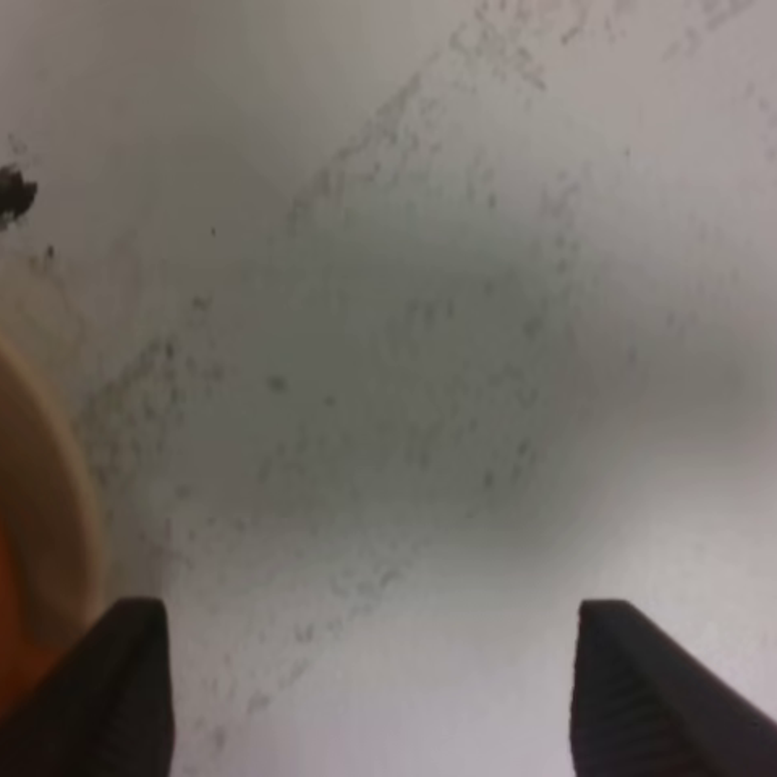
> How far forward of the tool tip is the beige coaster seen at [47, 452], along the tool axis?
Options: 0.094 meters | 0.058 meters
0.058 meters
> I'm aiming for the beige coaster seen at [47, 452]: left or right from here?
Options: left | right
left
